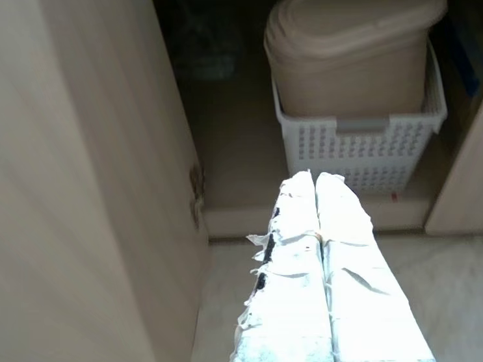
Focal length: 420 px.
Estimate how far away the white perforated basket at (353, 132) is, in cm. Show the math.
Actual span ≈ 25.3 cm
Edge pixels: (285, 149), (447, 110)
Apparent span = √((447 - 285)² + (149 - 110)²) = 167 px
Distance from the camera = focal length · actual span / apparent span = 420 · 25.3 / 167 = 63.6 cm
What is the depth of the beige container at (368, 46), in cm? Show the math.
Actual span ≈ 22.8 cm
Edge pixels: (264, 46), (426, 46)
Apparent span = 426 - 264 = 162 px
Distance from the camera = focal length · actual span / apparent span = 420 · 22.8 / 162 = 59.1 cm
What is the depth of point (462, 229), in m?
0.772
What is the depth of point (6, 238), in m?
0.265
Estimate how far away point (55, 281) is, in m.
0.318
